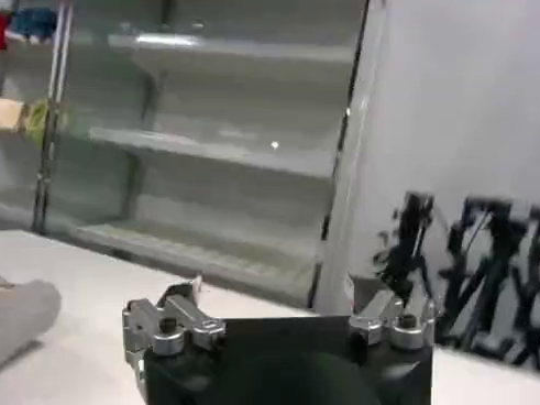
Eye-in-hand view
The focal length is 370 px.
Where along the depth axis is the spot at (297,95), counting from the camera?
~1.47 meters
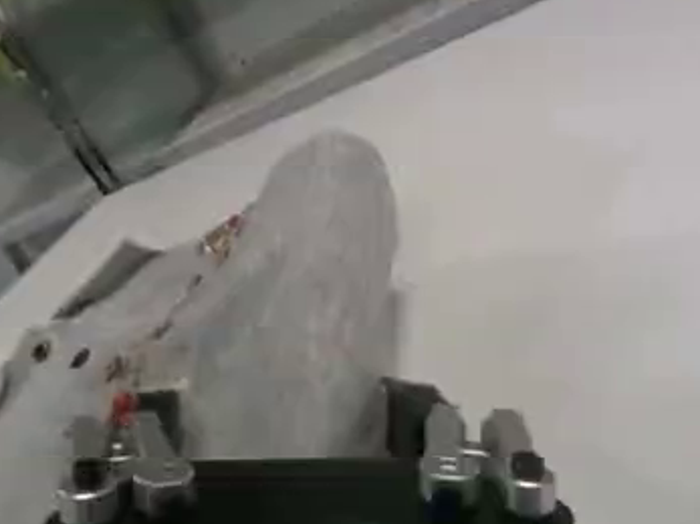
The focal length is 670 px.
Where along the depth axis is the spot at (523,210), counting from the camera?
~0.31 meters
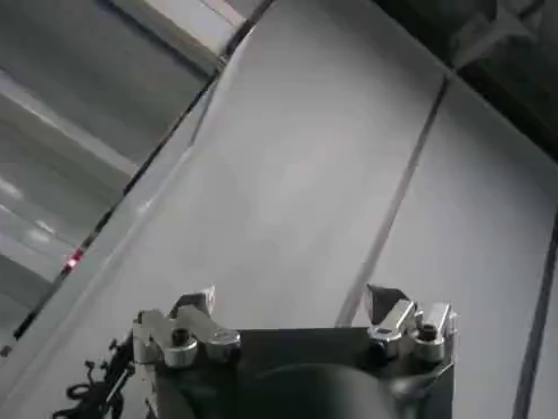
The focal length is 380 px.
Where along the depth axis is the spot at (441,60), counting from the camera?
~2.47 meters
